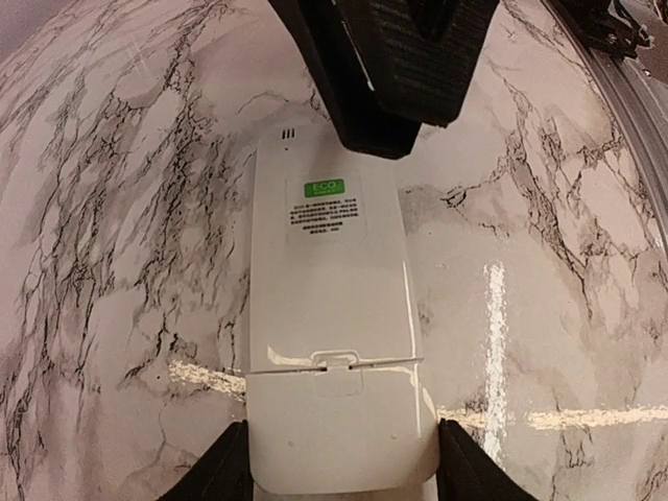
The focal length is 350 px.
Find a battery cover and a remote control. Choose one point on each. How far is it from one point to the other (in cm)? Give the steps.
Battery cover: at (339, 418), depth ≈ 9.0 cm
Remote control: at (328, 312), depth ≈ 10.9 cm
Difference across the image ≈ 2.7 cm
Depth difference = 10.9 - 9.0 = 1.9 cm
Straight-line distance = √(difference across the image² + depth difference²) = √(2.7² + 1.9²) = 3.3 cm
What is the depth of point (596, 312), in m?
0.123
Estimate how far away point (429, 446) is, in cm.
8.7
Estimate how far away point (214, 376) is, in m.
0.117
